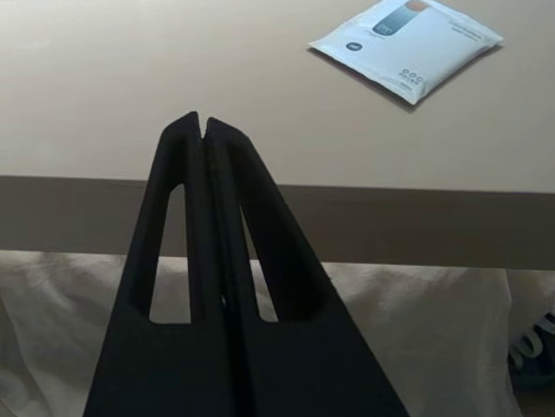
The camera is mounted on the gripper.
### Say which is more distant from the camera: the surface at (504, 24) or the surface at (9, 414).
surface at (9, 414)

### Quick one: the surface at (65, 206) or the surface at (188, 35), which is farther out from the camera?
surface at (188, 35)

### Depth estimate for the surface at (433, 88), please. (in centimetres) Just the number.
49.4

### How far does the surface at (397, 309) lie from the point of view of this shot in centimetres? Just the number.
76.9

### Judging from the image, how far is the surface at (397, 309) from the surface at (504, 24) in centimetres? Just the number.
34.9

